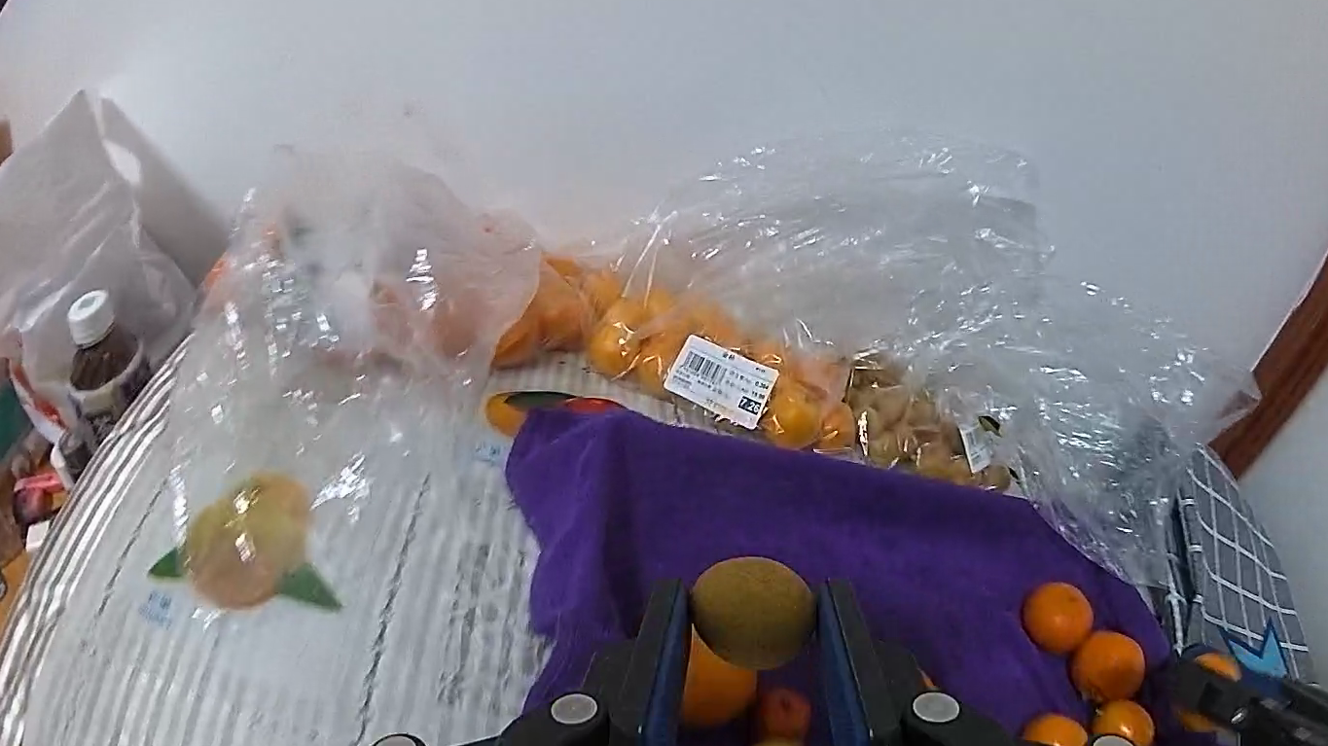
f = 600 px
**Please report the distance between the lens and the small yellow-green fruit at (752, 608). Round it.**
11 cm

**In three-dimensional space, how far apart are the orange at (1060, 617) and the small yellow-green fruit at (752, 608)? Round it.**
25 cm

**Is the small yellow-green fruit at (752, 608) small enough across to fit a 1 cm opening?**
no

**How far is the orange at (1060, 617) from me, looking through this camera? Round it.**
28 cm

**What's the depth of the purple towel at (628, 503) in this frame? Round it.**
25 cm

